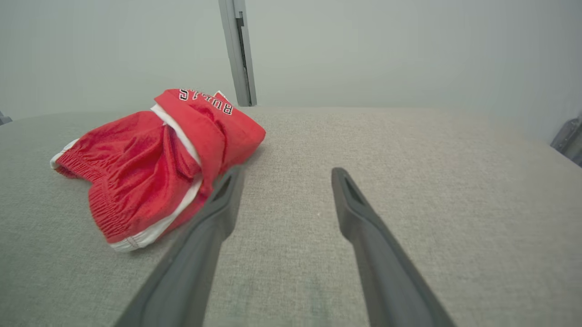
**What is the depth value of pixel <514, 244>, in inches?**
6.6 in

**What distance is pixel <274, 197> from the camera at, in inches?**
8.4 in

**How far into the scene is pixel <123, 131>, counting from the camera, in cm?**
28.4 cm

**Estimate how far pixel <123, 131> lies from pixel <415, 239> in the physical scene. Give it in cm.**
35.0 cm

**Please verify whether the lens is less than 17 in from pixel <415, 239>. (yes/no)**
Yes

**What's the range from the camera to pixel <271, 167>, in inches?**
9.9 in

